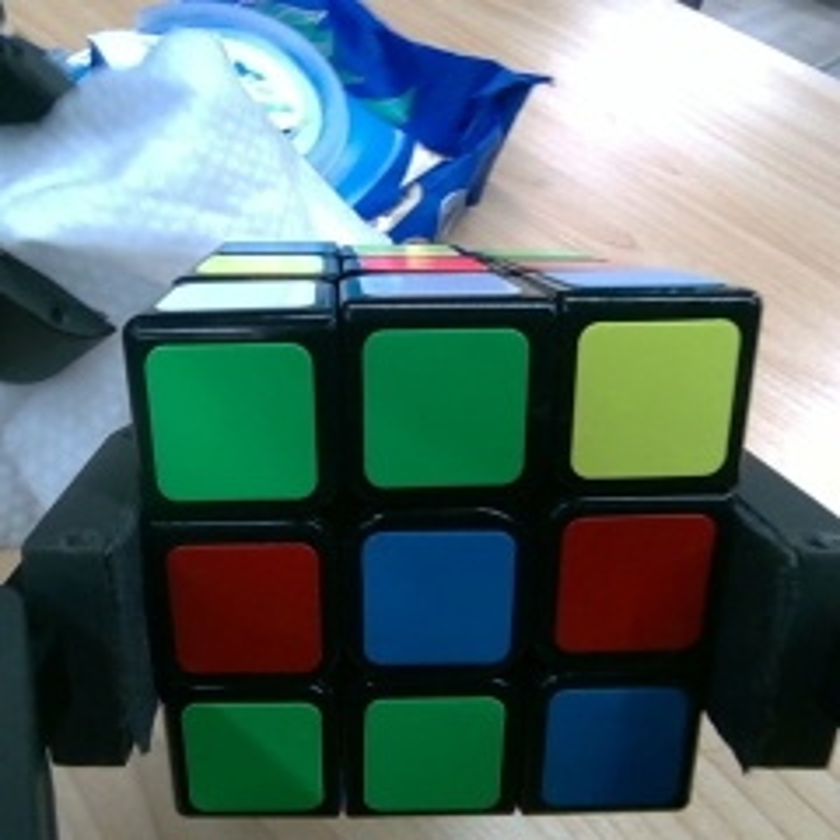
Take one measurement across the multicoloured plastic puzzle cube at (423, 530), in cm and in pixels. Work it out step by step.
Actual span ≈ 5.7 cm
Opposite edges: (145, 530), (722, 530)
Span in the image = 722 − 145 = 577 px
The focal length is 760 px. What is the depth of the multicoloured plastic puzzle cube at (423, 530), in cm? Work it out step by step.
Depth = focal length × actual span ÷ span in the image = 760 × 5.7 ÷ 577 = 7.5 cm
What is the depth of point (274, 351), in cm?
6.8
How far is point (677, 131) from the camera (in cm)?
33.1
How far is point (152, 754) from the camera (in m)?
0.134
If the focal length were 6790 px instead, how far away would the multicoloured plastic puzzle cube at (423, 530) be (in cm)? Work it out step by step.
Depth = focal length × actual span ÷ span in the image = 6790 × 5.7 ÷ 577 = 67.1 cm
